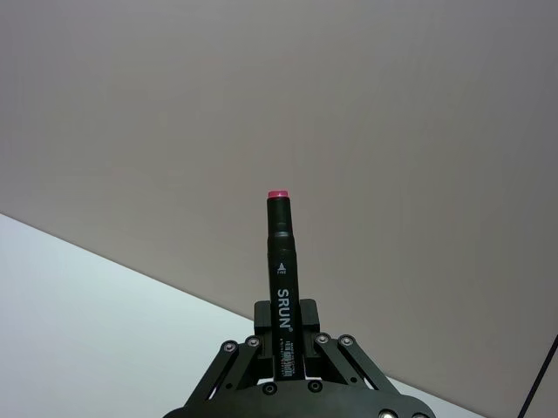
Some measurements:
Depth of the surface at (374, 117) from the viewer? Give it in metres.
0.336 meters
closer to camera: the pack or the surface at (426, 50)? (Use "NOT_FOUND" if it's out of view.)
NOT_FOUND
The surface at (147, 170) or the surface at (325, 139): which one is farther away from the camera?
the surface at (147, 170)
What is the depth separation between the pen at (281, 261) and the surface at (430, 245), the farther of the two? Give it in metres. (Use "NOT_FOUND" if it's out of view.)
0.188 meters
